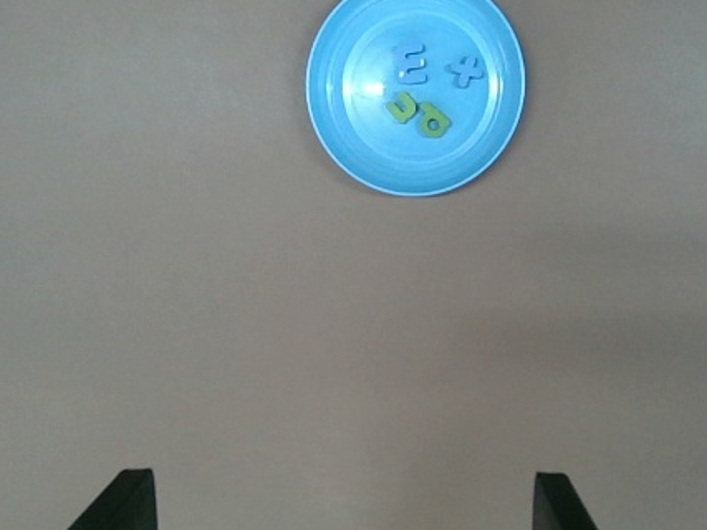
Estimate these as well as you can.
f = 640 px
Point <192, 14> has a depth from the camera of 614 millimeters.
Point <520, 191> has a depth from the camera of 611 millimeters.
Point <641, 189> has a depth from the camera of 599 millimeters.
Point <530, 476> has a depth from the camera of 662 millimeters.
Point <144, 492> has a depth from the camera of 147 millimeters.
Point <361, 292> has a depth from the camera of 645 millimeters.
